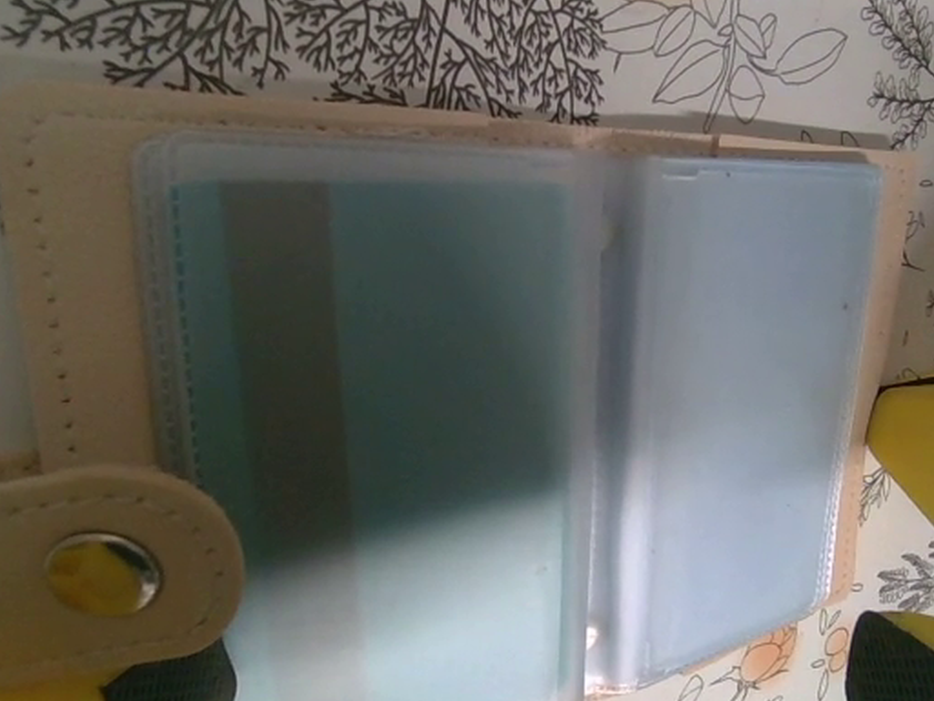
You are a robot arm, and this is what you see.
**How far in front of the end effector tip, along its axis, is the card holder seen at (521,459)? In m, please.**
about 0.025 m

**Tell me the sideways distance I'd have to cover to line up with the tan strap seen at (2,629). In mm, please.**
left by 47 mm

